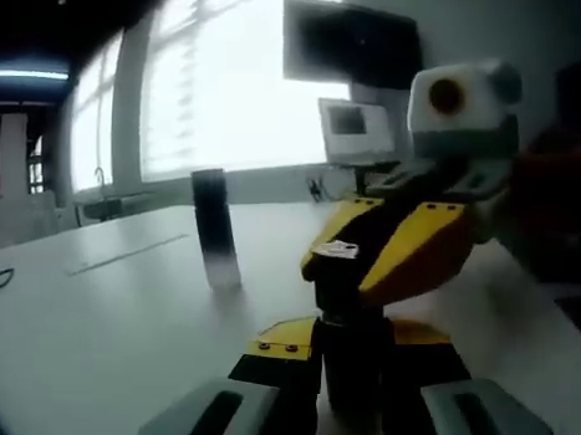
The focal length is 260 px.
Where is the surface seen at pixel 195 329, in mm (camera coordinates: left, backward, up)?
(86, -206, -97)

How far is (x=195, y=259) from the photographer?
1.318 ft

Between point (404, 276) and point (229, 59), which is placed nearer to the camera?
point (404, 276)

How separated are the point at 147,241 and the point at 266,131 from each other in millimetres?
1070

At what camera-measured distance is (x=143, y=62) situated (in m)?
1.86

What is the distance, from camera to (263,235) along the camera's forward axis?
49.6 cm

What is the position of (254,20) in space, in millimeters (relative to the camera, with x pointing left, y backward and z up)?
(296, -1341, 1241)

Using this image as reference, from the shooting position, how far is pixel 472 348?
0.391ft

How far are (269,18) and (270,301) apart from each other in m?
1.68

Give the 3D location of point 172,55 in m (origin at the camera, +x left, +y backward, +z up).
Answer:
(1.022, -1.684, 1.259)

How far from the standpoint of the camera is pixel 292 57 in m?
0.82

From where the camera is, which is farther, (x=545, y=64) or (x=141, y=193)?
(x=141, y=193)

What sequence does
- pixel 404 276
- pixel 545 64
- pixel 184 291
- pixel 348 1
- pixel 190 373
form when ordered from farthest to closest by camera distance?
pixel 348 1 > pixel 545 64 > pixel 184 291 > pixel 190 373 > pixel 404 276

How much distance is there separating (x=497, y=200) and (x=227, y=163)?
163.0cm

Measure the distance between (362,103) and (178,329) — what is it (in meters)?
1.09

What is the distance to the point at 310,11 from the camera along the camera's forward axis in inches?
31.00

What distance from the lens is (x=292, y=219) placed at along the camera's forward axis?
612 mm

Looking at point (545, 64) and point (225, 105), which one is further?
point (225, 105)

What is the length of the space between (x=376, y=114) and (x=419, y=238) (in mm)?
1125

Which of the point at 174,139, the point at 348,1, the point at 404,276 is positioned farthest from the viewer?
the point at 174,139

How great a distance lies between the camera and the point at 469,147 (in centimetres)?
13.2

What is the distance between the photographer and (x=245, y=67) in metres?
1.43

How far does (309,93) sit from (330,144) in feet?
1.72
